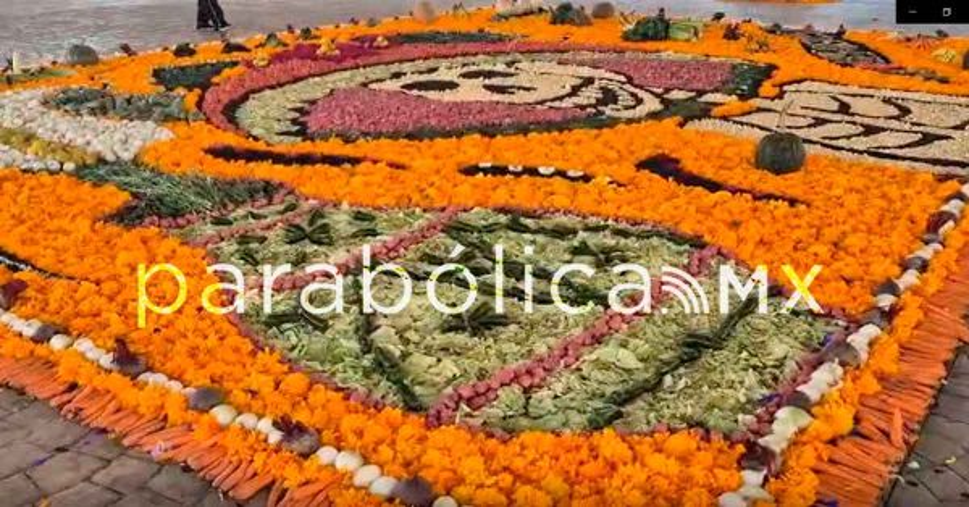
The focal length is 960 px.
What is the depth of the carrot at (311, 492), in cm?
446.9
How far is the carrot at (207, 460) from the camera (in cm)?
480.5
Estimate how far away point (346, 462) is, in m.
4.59
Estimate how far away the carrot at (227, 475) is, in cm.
467.8
